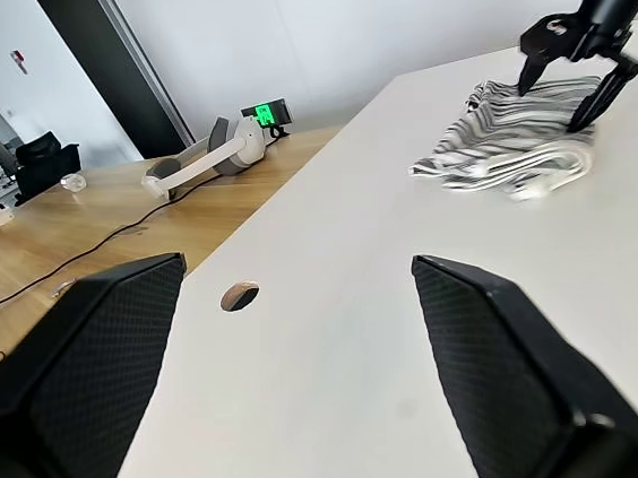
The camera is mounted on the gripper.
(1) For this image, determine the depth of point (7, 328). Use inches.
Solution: 22 in
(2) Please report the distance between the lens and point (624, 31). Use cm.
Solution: 34 cm
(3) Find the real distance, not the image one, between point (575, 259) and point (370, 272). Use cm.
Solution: 16 cm
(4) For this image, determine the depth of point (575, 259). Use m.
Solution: 0.27 m
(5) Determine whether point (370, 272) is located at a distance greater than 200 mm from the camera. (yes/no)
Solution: yes
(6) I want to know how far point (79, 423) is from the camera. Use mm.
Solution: 55 mm
